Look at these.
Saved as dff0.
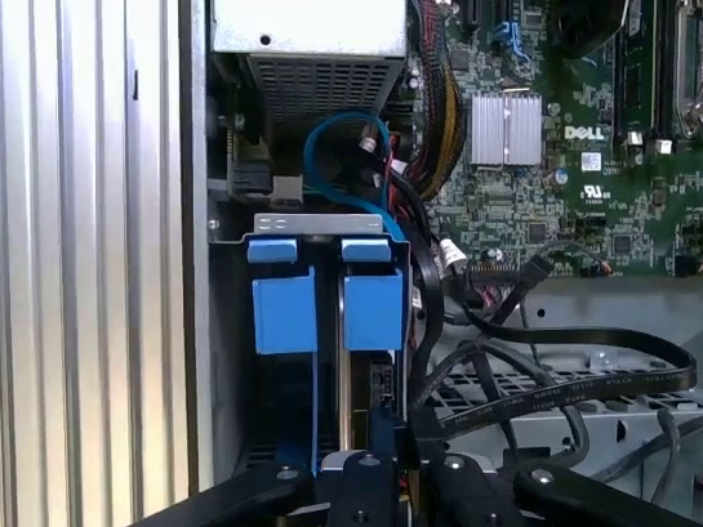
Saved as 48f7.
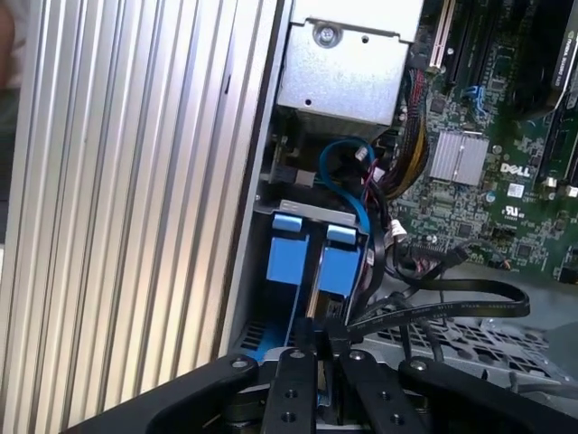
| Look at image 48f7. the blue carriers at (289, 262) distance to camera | 21 cm |
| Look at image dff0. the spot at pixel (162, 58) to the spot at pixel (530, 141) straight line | 24 cm |
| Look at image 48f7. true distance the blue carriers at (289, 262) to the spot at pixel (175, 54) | 27 cm |
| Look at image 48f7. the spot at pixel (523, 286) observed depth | 35 cm |
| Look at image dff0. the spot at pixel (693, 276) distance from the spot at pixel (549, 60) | 17 cm |
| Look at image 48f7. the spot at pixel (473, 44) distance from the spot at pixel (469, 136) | 8 cm |
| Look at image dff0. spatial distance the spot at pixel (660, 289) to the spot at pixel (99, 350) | 37 cm |
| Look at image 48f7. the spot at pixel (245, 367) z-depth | 11 cm |
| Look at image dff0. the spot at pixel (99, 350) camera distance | 32 cm |
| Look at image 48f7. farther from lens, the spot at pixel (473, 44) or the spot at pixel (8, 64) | The spot at pixel (8, 64) |
